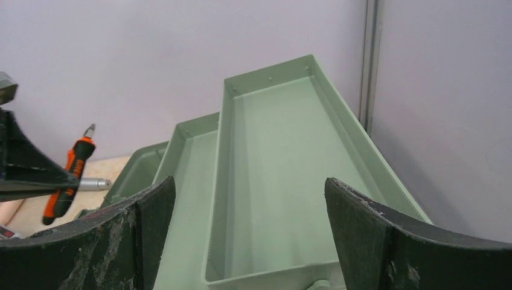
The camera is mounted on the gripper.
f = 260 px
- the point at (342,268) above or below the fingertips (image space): below
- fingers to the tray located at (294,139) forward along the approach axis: 15.7 cm
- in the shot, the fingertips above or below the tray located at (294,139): below
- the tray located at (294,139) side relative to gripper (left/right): right
